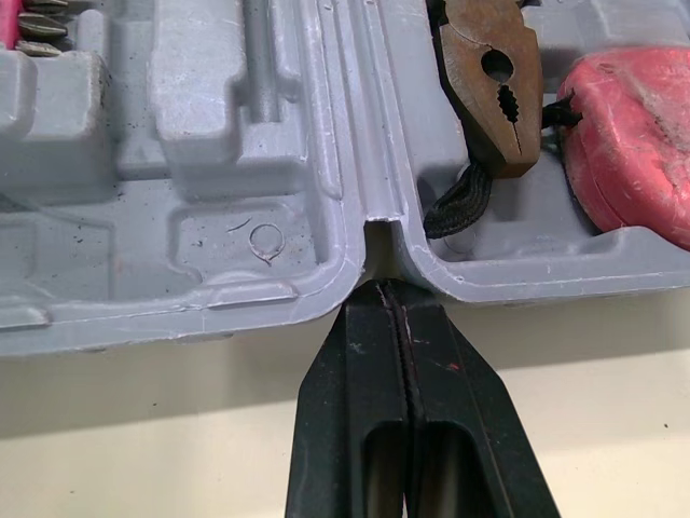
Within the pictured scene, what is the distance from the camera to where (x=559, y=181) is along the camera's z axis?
116mm

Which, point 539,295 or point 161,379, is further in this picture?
point 161,379

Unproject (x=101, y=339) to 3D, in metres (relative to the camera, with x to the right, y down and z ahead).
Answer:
(-0.041, 0.014, 0.071)

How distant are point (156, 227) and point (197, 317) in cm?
3.7

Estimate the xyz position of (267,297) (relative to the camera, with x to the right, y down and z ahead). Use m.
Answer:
(-0.015, 0.007, 0.078)

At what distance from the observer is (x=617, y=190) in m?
0.10

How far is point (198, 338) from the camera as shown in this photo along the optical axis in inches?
3.02

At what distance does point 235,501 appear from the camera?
0.331ft

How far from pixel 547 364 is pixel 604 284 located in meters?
0.03

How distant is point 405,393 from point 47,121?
90 mm

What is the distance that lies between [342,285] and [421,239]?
18 mm

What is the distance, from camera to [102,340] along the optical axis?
0.07 meters

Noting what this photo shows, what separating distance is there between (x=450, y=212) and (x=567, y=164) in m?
0.04

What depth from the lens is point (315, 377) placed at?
65 millimetres

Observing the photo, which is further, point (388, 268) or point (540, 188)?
point (540, 188)

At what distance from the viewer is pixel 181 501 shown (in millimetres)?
99

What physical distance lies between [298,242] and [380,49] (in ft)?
0.16

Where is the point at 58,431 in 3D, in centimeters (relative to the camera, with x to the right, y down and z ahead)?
(-6.9, 4.1, 10.0)

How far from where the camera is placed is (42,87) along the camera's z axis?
9.0 cm

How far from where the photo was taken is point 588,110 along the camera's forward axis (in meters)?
0.11
